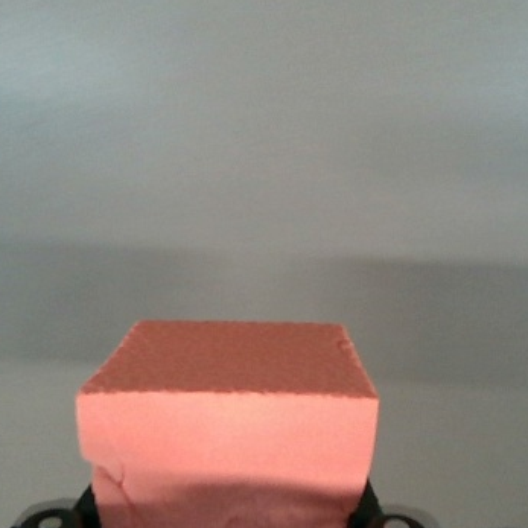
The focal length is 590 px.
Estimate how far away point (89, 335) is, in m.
0.316
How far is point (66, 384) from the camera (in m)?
0.324
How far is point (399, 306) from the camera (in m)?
0.300
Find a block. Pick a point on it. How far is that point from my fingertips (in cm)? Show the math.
Where the fingertips would meet: at (237, 494), depth ≈ 16.4 cm
Block: at (227, 432), depth ≈ 12.1 cm
Ahead = object depth − fingertip depth = 12.1 − 16.4 = -4.3 cm
Right of the fingertips ≈ 0.1 cm
Down from the fingertips ≈ -2.9 cm
Total distance = √(ahead² + right² + down²) = √((-4.3)² + 0.1² + (-2.9)²) = 5.2 cm
